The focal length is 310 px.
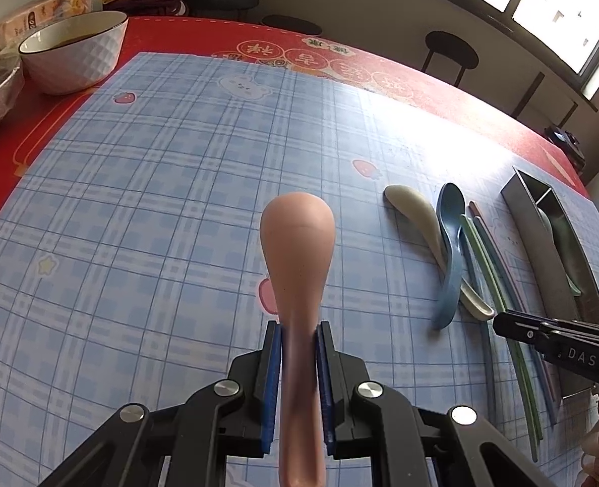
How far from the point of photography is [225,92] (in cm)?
31.0

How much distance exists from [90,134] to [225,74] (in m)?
0.182

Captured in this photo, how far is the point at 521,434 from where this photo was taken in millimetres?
163

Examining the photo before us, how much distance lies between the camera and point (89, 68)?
9.76 inches

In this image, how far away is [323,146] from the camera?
28.9 centimetres

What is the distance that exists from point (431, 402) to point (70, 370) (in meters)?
0.221

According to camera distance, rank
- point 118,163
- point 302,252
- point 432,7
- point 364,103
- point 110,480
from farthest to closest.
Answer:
point 432,7 → point 364,103 → point 118,163 → point 302,252 → point 110,480

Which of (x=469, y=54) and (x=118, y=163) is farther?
(x=469, y=54)

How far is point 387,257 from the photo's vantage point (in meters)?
0.229

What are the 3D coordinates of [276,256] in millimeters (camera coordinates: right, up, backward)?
(-10, -6, -133)

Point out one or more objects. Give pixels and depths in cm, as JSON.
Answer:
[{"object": "blue checked mat", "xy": [147, 218], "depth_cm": 19.9}, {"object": "cream spoon", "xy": [424, 222], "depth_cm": 24.2}, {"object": "pink spoon", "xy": [297, 262], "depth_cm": 13.0}, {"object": "metal tray", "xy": [547, 268], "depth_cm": 24.9}, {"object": "blue spoon", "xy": [450, 246], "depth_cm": 22.8}, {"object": "white bowl", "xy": [73, 51], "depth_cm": 21.2}]

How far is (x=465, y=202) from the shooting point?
30.2 centimetres

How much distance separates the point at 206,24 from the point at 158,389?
22.46 inches

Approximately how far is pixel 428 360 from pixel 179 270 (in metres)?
0.174

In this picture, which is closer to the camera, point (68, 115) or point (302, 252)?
point (302, 252)

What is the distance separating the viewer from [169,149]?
0.241 meters

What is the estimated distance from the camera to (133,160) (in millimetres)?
225

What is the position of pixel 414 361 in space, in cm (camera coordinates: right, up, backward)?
(7.6, -7.8, -18.5)
